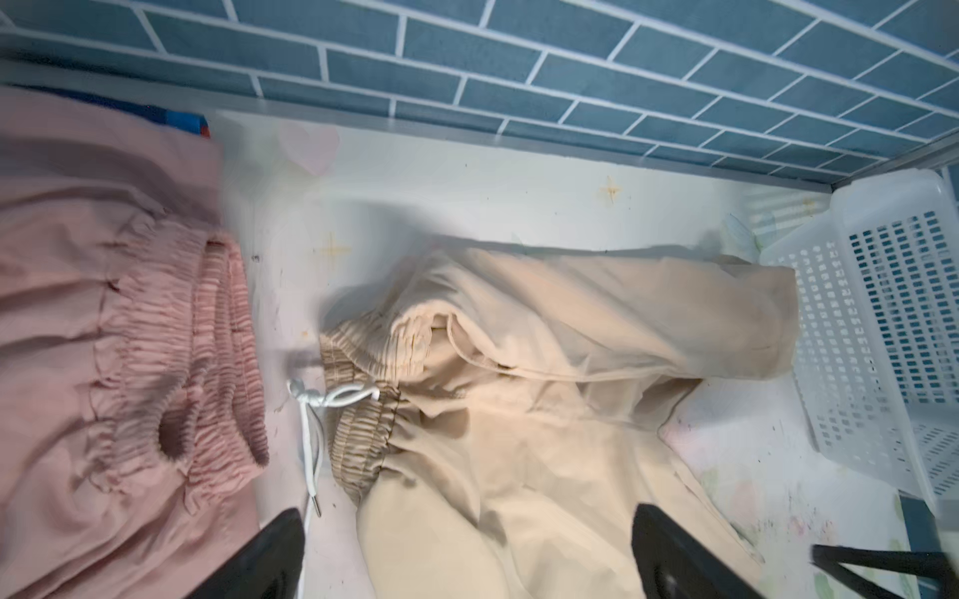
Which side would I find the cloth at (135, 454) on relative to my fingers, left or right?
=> Hmm, left.
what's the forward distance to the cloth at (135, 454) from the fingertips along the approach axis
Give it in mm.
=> About 65 mm, forward only.
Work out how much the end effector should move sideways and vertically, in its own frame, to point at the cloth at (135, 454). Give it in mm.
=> Move 166 mm left and 42 mm down.
